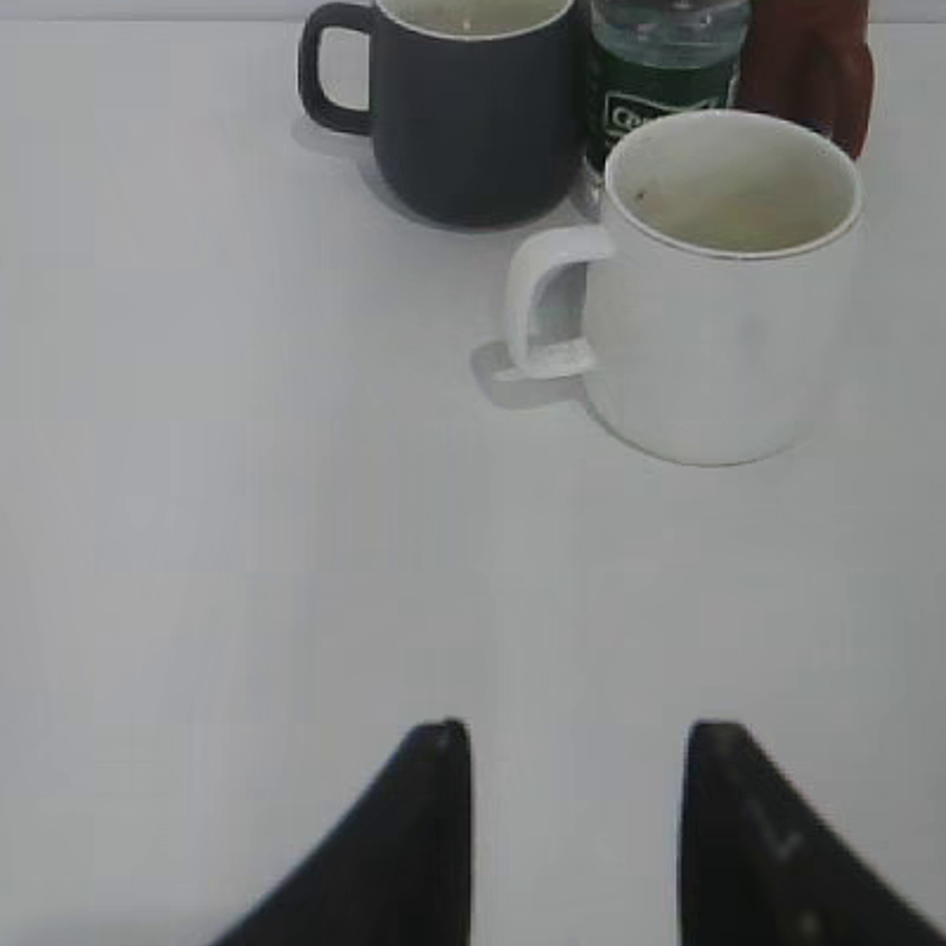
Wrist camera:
With y measured downward from the top of the image, whose center has the higher y number, the handle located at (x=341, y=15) or the white cup?
the white cup
If a cloth were dragged sideways across the view toward the right, which would be the final one it met, the white cup or the black mug?
the white cup
If someone behind the camera can't find the black mug, should I say check to the left or right of the white cup?
left
If your eyes travel down the frame, which of the white cup or the black mug is the final one they meet?
the white cup
